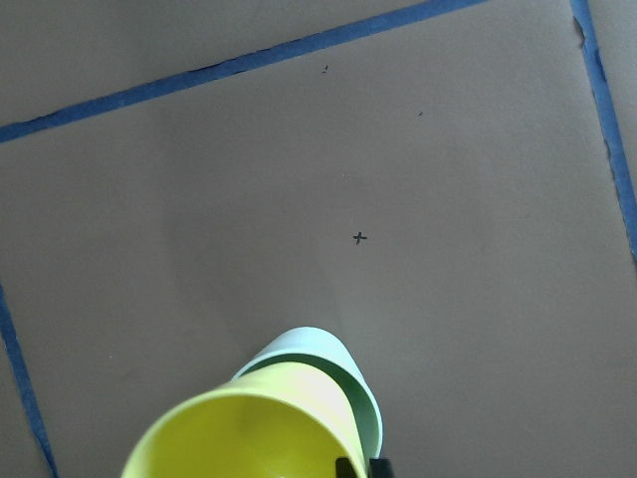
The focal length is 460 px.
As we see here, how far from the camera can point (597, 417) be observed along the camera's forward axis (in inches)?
11.49

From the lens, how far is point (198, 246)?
292 millimetres

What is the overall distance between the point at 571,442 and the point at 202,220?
0.28 m

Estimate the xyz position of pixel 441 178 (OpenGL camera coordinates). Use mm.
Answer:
(76, 36, -286)

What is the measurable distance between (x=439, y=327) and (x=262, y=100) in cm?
18.0

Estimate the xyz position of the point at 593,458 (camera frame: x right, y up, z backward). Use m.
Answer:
(0.176, -0.142, -0.293)

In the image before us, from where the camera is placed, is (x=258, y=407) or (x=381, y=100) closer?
(x=258, y=407)

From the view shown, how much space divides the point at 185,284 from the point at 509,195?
21.1 centimetres

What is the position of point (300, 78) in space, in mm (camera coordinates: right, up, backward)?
(-12, 98, -284)

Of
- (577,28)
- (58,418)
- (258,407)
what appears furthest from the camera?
(58,418)

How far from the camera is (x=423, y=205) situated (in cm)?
28.7

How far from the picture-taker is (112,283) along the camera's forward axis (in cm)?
29.4

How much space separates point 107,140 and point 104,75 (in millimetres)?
41

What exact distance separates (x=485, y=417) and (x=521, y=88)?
20.8cm

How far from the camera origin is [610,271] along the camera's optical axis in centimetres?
28.7

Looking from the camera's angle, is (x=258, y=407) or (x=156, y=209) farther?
(x=156, y=209)

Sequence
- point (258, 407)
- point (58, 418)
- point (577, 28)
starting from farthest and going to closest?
point (58, 418)
point (577, 28)
point (258, 407)

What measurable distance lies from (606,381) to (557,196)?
0.400 ft

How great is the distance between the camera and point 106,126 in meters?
0.29

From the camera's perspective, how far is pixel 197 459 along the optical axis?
7.30 inches

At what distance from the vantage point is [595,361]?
290 mm

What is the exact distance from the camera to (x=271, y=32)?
0.929ft
